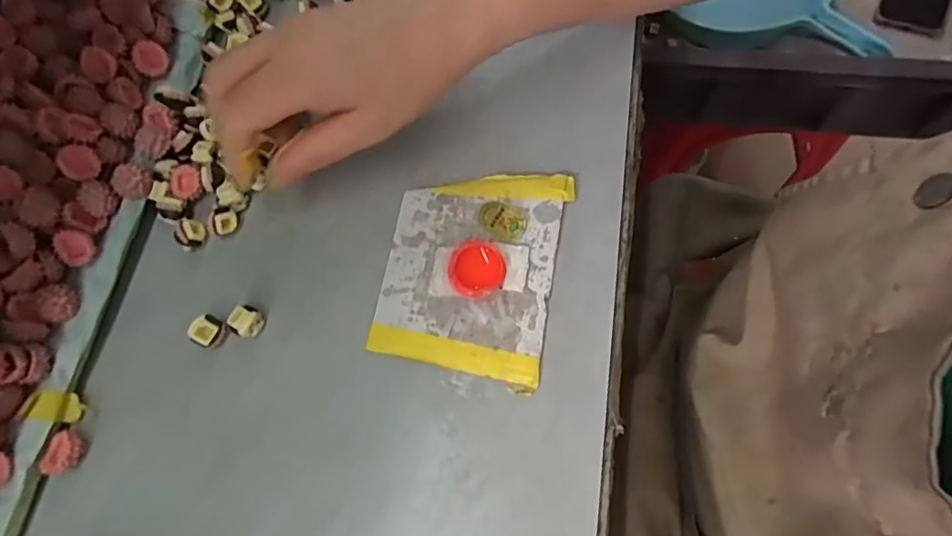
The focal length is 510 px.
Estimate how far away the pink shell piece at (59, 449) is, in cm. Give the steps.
Edge pixels: (73, 429), (49, 475)
Real span ≈ 2.7 cm
Span in the image = √((73 − 49)² + (475 − 429)²) = 52 px
Distance = focal length × real span / span in the image = 510 × 2.7 / 52 = 26.5 cm
